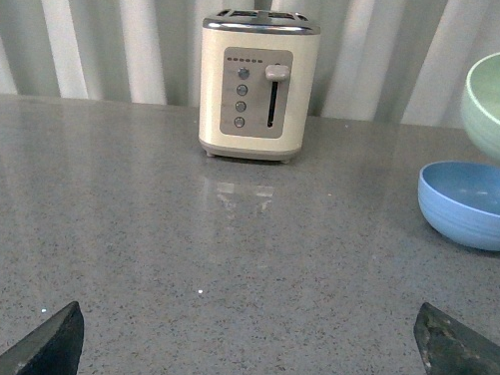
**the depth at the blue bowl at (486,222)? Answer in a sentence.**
That's 14.0 inches.

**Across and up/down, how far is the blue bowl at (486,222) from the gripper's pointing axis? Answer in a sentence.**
The gripper should go 9.5 inches to the right and 3.9 inches down.

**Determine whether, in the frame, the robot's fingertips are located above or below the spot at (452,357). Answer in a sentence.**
The robot's fingertips appear above the spot at (452,357) in the frame.

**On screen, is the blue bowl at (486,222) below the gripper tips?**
No.

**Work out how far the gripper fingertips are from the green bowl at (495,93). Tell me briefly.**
About 16.9 inches.

